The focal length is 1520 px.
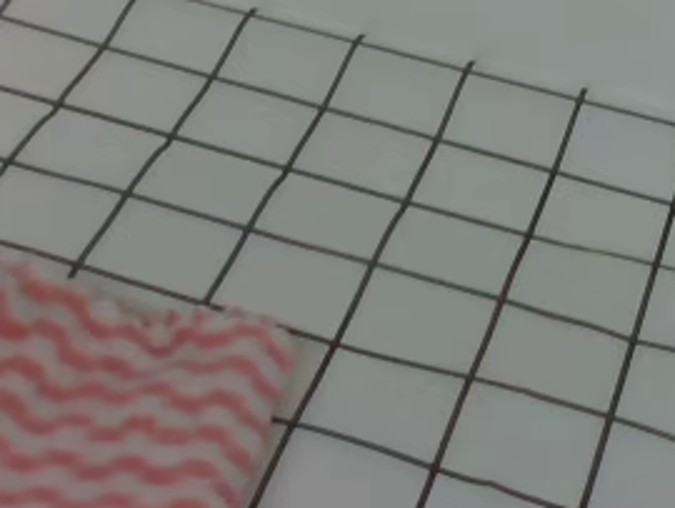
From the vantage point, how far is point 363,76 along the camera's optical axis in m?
0.658

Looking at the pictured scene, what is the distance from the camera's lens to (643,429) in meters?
0.511

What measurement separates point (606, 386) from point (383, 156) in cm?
14.6

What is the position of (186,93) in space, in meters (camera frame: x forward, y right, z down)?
(0.647, -0.064, -0.068)

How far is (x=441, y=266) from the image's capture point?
57.1cm

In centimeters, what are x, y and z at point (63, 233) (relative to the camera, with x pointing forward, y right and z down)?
(57.9, -10.3, -0.7)

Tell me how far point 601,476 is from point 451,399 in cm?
5.9

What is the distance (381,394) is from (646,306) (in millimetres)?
112

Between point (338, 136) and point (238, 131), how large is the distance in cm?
4.1

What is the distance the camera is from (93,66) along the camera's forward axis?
25.79 inches

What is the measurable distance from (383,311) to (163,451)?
102mm

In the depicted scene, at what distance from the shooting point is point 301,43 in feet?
2.211

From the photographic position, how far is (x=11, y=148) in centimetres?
61.4

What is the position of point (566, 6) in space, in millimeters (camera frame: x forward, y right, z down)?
(633, 95, -103)

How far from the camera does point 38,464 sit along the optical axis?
1.600 feet

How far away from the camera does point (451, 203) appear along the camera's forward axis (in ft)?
1.965

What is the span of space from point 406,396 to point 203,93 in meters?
0.188

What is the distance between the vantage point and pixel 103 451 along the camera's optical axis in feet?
1.615
